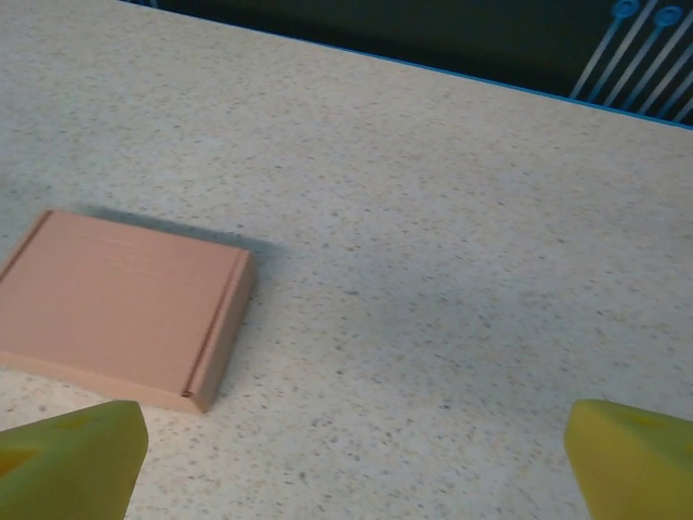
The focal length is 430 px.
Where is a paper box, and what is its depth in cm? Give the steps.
Position in the image: (119, 309)
Edges: (103, 393), (138, 226)
Size in pixels = sqrt((138 - 103)^2 + (393 - 226)^2) = 171 px
True size: about 11.0 cm
Depth = focal length * true size / size in pixels = 430 * 11.0 / 171 = 27.7 cm
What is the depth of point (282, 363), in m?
0.292
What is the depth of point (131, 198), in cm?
35.5
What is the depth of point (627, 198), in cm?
38.1
